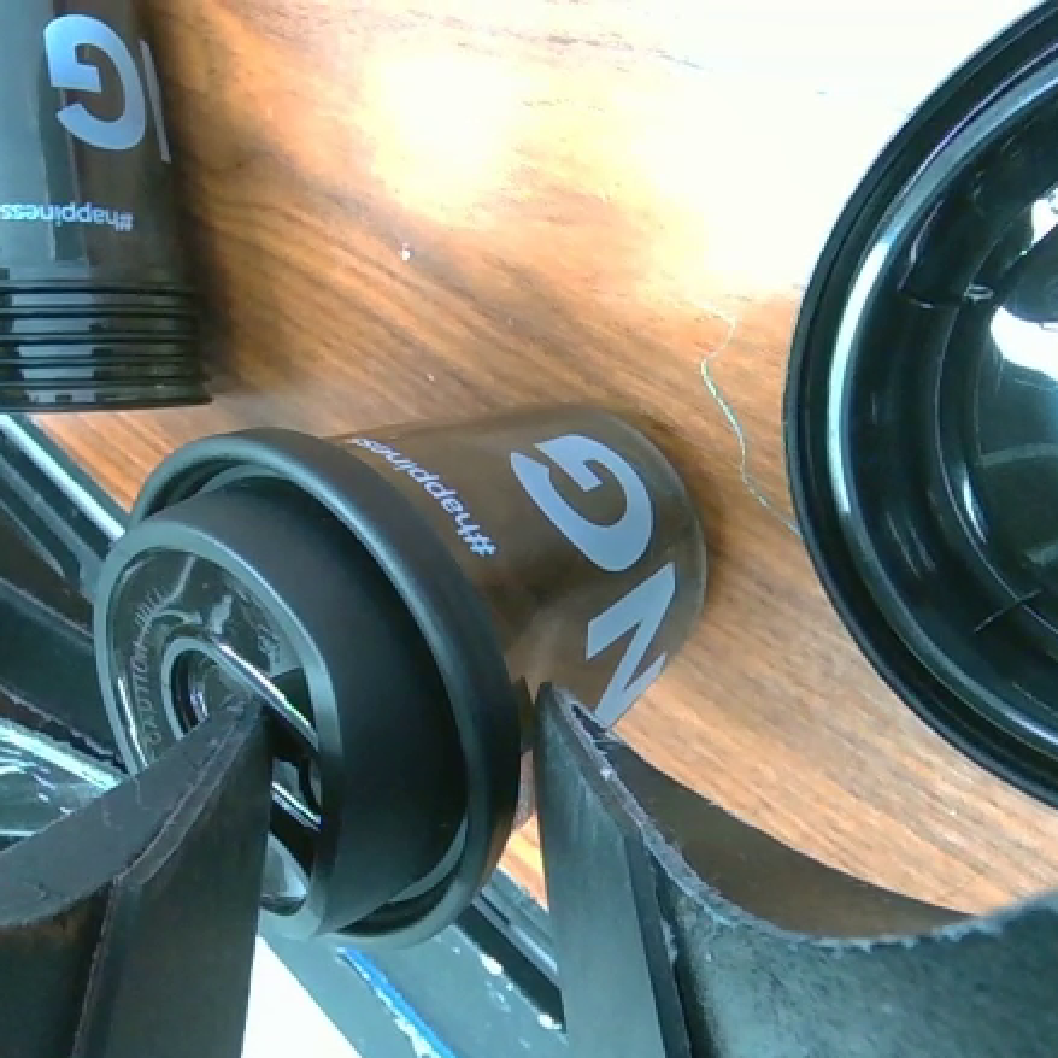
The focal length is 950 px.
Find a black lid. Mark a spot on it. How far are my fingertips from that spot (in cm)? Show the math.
Where the fingertips would meet: pixel (405, 707), depth ≈ 14.9 cm
Black lid: pixel (977, 427), depth ≈ 12.0 cm
Ahead = object depth - fingertip depth = 12.0 - 14.9 = -2.9 cm
Right of the fingertips ≈ 7.3 cm
Down from the fingertips ≈ -3.9 cm
Distance = √(ahead² + right² + down²) = √((-2.9)² + 7.3² + (-3.9)²) = 8.8 cm
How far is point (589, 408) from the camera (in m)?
0.197
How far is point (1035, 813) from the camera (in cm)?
17.1
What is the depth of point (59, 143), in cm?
23.9
